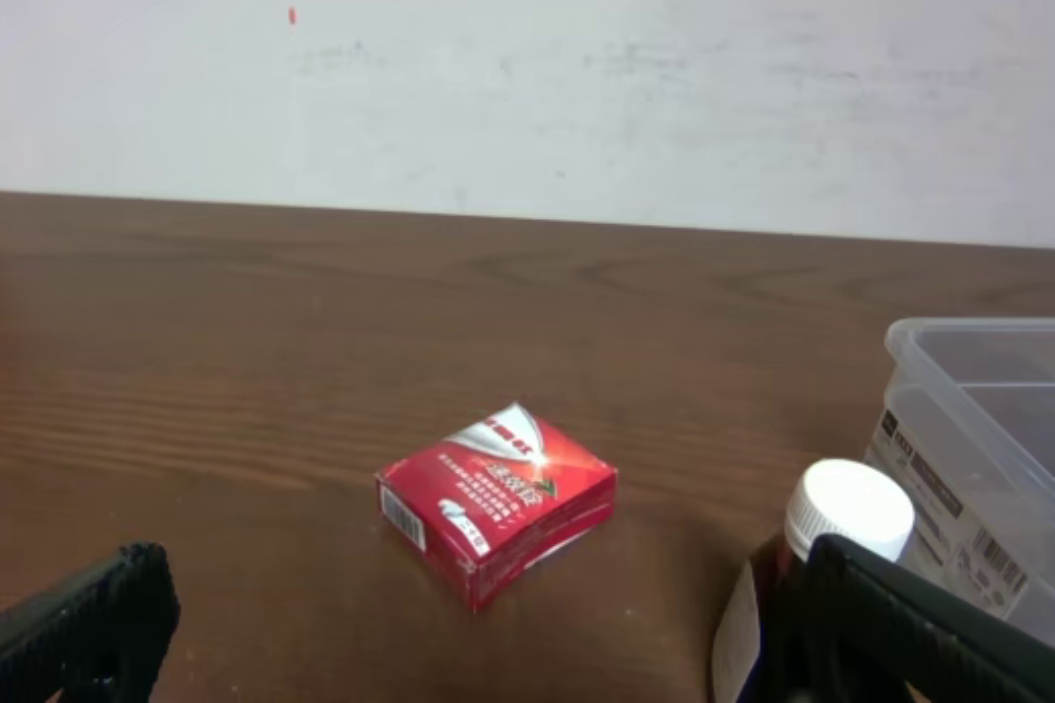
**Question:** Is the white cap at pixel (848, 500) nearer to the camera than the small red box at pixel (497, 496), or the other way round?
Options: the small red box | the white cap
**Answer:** the white cap

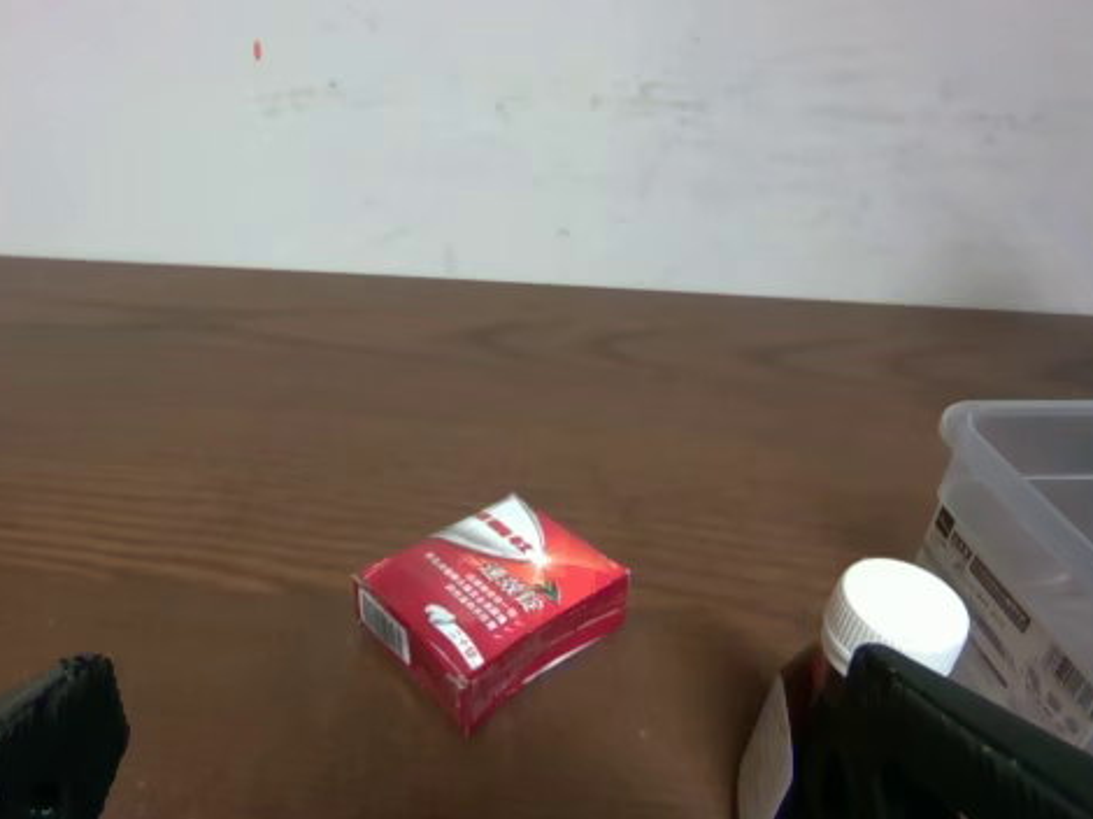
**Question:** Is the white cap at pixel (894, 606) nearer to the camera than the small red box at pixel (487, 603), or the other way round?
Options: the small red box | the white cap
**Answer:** the white cap

